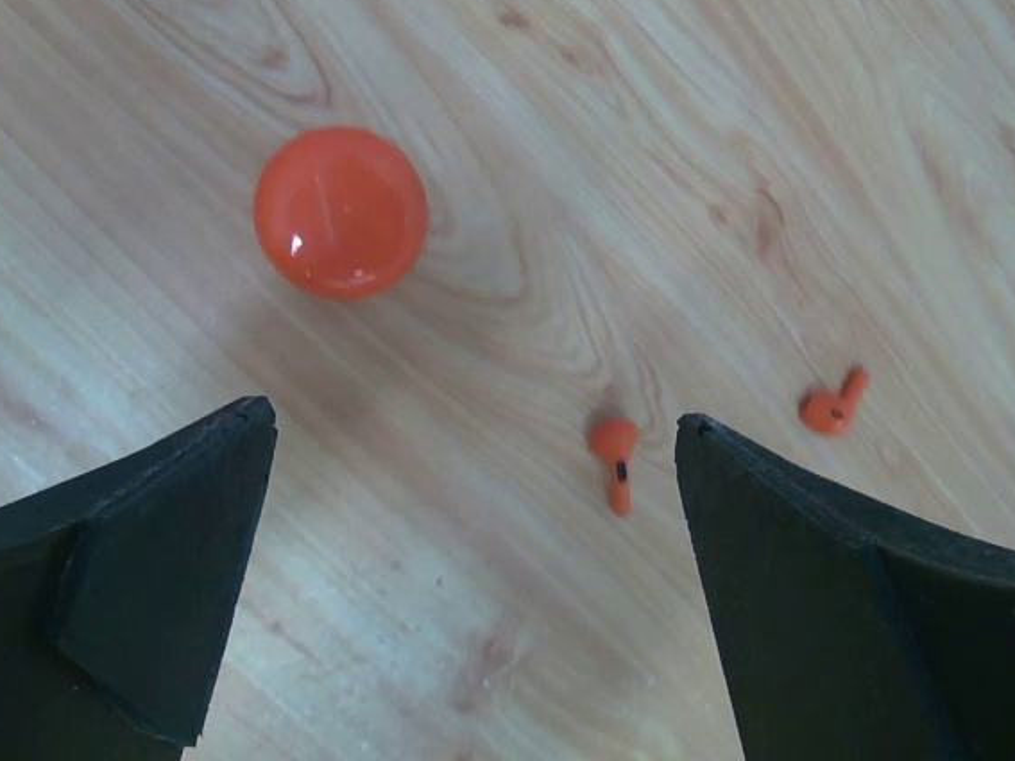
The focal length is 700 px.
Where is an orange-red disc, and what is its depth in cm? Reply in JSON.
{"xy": [341, 196], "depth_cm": 19.3}
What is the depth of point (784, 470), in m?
0.106
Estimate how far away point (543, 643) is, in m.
0.230
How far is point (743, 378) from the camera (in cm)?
24.9
